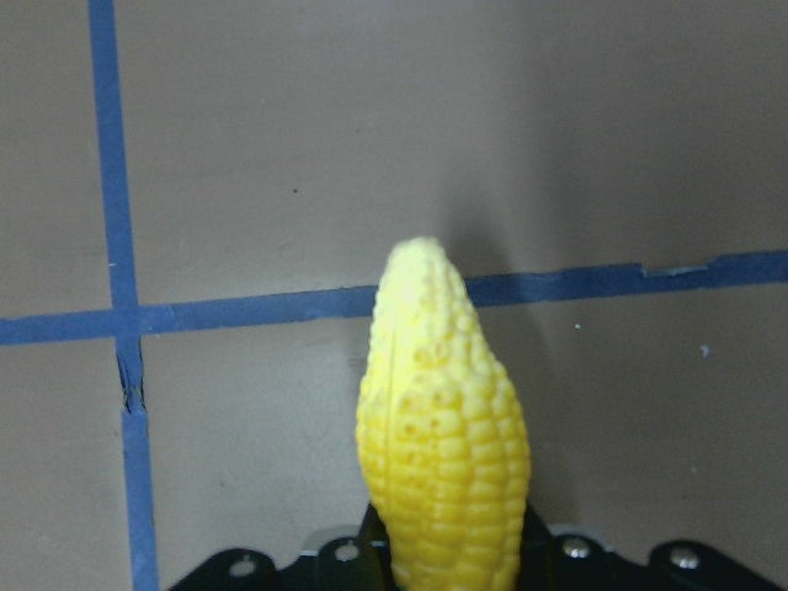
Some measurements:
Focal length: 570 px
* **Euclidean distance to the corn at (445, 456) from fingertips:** 41 millimetres
